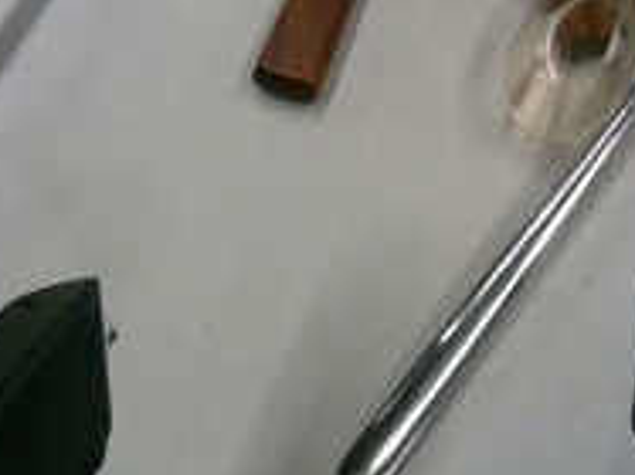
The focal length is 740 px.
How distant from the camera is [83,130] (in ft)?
0.58

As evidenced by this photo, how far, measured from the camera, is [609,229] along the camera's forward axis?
0.553 feet

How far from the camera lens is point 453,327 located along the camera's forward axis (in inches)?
6.32

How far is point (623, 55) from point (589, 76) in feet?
0.04

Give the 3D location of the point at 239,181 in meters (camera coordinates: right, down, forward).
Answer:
(-0.018, -0.013, 0.174)

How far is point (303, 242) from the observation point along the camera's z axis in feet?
0.55

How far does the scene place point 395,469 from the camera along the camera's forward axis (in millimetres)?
151

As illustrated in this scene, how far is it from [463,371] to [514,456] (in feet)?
0.07

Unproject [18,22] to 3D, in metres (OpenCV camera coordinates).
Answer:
(-0.076, -0.055, 0.189)

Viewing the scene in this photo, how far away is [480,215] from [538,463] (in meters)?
0.06

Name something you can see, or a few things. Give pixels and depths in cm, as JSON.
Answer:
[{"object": "translucent amber plastic spoon", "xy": [578, 49], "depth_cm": 17.6}]

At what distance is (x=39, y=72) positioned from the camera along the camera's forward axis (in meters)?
0.18

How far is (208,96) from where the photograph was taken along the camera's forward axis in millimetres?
181

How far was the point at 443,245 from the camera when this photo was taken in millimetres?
168

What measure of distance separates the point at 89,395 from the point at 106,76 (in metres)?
0.11

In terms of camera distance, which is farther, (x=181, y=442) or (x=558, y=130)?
(x=558, y=130)

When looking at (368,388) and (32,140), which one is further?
(32,140)
